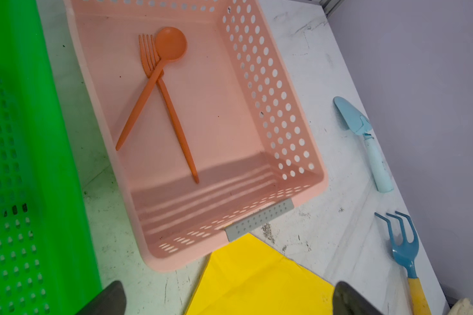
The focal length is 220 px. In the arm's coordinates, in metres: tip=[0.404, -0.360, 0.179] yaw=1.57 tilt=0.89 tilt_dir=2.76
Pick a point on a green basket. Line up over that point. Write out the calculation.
Green basket: pixel (13, 268)
Where the gripper would land: (166, 272)
Gap right in the image: about -0.125 m
Gap up in the image: about 0.008 m
Image right, in the arm's axes = (cos(yaw), sin(yaw)) = (cos(1.57), sin(1.57)) = (0.001, 1.000)
Image up, in the arm's axes = (-sin(yaw), cos(yaw)) = (-1.000, 0.001)
Move = gap right * image right + gap up * image up = -0.125 * (0.001, 1.000) + 0.008 * (-1.000, 0.001) = (-0.008, -0.125) m
Goal = tip + move = (0.404, -0.360) + (-0.008, -0.125) = (0.396, -0.485) m
Length of the move = sqrt((-0.008)^2 + (-0.125)^2) = 0.125 m
Lined up before moving (within 0.02 m)? 0.125 >= 0.02, so no
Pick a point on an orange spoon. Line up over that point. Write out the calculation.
Orange spoon: pixel (171, 43)
Where the gripper would land: (166, 272)
Gap right in the image: about -0.021 m, after correcting for the viewing angle (in raw pixels, the point is right of the landing spot)
Gap up in the image: about 0.260 m
Image right, in the arm's axes = (cos(yaw), sin(yaw)) = (cos(1.57), sin(1.57)) = (0.001, 1.000)
Image up, in the arm's axes = (-sin(yaw), cos(yaw)) = (-1.000, 0.001)
Move = gap right * image right + gap up * image up = -0.021 * (0.001, 1.000) + 0.260 * (-1.000, 0.001) = (-0.260, -0.021) m
Goal = tip + move = (0.404, -0.360) + (-0.260, -0.021) = (0.144, -0.381) m
Length of the move = sqrt((-0.260)^2 + (-0.021)^2) = 0.261 m
Lined up before moving (within 0.02 m)? 0.261 >= 0.02, so no
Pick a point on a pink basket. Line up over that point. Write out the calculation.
Pink basket: pixel (240, 111)
Where the gripper would land: (166, 272)
Gap right in the image: about 0.086 m
Gap up in the image: about 0.201 m
Image right, in the arm's axes = (cos(yaw), sin(yaw)) = (cos(1.57), sin(1.57)) = (0.001, 1.000)
Image up, in the arm's axes = (-sin(yaw), cos(yaw)) = (-1.000, 0.001)
Move = gap right * image right + gap up * image up = 0.086 * (0.001, 1.000) + 0.201 * (-1.000, 0.001) = (-0.201, 0.086) m
Goal = tip + move = (0.404, -0.360) + (-0.201, 0.086) = (0.203, -0.274) m
Length of the move = sqrt((-0.201)^2 + 0.086^2) = 0.219 m
Lined up before moving (within 0.02 m)? 0.219 >= 0.02, so no
